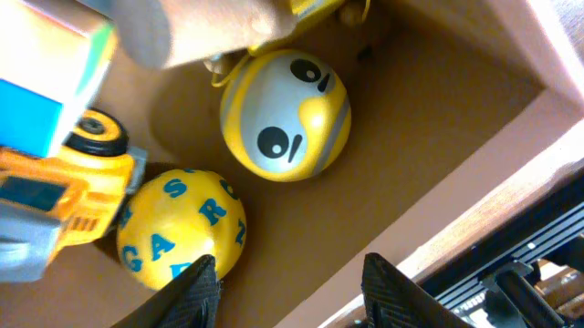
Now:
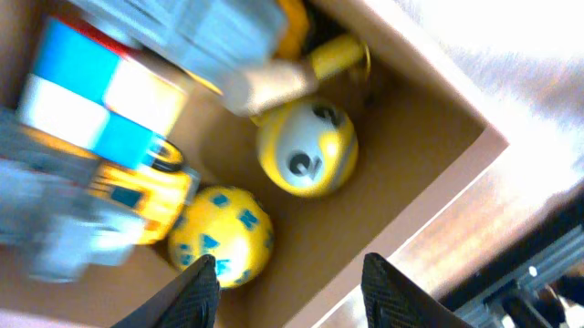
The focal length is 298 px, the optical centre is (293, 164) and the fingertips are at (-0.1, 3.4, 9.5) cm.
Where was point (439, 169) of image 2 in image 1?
[466, 151]
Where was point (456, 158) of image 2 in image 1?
[493, 136]
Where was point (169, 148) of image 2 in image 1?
[101, 120]
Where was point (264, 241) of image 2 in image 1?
[233, 237]
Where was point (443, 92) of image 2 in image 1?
[475, 35]
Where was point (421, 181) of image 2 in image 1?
[438, 167]
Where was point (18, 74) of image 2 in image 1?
out of view
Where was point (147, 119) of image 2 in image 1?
[47, 87]
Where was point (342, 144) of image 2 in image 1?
[330, 114]
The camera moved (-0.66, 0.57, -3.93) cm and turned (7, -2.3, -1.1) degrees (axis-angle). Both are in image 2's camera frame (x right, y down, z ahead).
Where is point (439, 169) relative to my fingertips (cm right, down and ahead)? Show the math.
Match in image 1: (466, 151)
Lens distortion: small
Corrected for the turn = (466, 151) rotated by (-7, 2.3, 1.1) degrees = (483, 191)
Disparity in x = 483 − 439 = 44 px
Pixels from centre = 483 − 293 = 190 px
Depth = (focal length × move right − pixels from centre × move ahead) / disparity = (298 × (-0.66) − 190 × (-3.93)) / 44 = (-196.68 − (-746.7)) / 44 = 550.02 / 44 = 12.5 cm
Right of the camera = (x − centre x) × depth / focal length = (439 − 293) × 12.5 / 298 = 6.1 cm
Down from the camera = (y − centre y) × depth / focal length = (169 − 164) × 12.5 / 298 = 0.2 cm
Offset = (right, down, depth) − fingertips = (6.1, 0.2, 12.5) − (-0.1, 3.4, 9.5) = (6.2, -3.2, 3.0) cm
Is that point where the fingertips would close? no
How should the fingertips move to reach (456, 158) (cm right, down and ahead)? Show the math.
Match in image 1: (493, 136)
Lens distortion: small
Corrected for the turn = (493, 136) rotated by (-7, 2.3, 1.1) degrees = (510, 176)
Disparity in x = 510 − 456 = 54 px
Pixels from centre = 510 − 293 = 217 px
Depth = (focal length × move right − pixels from centre × move ahead) / disparity = (298 × (-0.66) − 217 × (-3.93)) / 54 = (-196.68 − (-852.81)) / 54 = 656.13 / 54 = 12.2 cm
Right of the camera = (x − centre x) × depth / focal length = (456 − 293) × 12.2 / 298 = 6.7 cm
Down from the camera = (y − centre y) × depth / focal length = (158 − 164) × 12.2 / 298 = -0.2 cm
Offset = (right, down, depth) − fingertips = (6.7, -0.2, 12.2) − (-0.1, 3.4, 9.5) = (6.8, -3.6, 2.7) cm
Is that point where the fingertips would close? no
